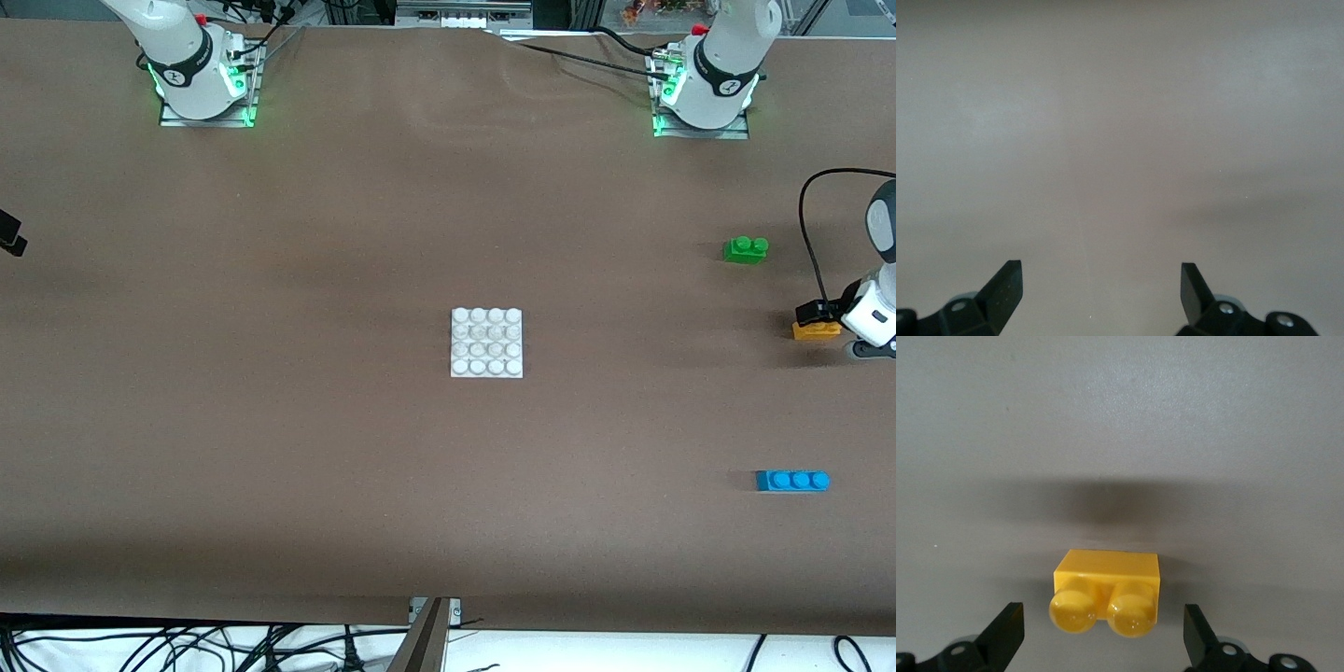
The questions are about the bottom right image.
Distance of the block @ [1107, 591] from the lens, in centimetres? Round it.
15 centimetres
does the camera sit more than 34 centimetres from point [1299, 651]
no
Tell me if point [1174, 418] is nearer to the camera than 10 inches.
yes
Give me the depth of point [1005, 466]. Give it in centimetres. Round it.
18 centimetres
